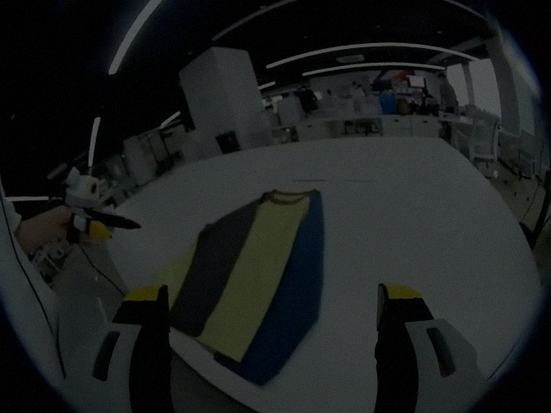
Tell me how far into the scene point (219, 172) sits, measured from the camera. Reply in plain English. Maybe 1.004 m.
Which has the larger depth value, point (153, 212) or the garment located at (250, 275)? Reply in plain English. Point (153, 212) is more distant.
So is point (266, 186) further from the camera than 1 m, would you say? No.
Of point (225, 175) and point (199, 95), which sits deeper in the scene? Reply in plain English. The more distant is point (199, 95).
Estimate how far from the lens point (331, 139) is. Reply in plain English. About 1.004 m from the camera.
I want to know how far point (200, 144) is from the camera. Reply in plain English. The camera is 3.336 m from point (200, 144).
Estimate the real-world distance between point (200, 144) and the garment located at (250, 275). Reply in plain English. About 3.629 m, straight-line.
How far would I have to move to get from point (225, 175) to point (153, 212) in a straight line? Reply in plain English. I'd say 0.416 m.
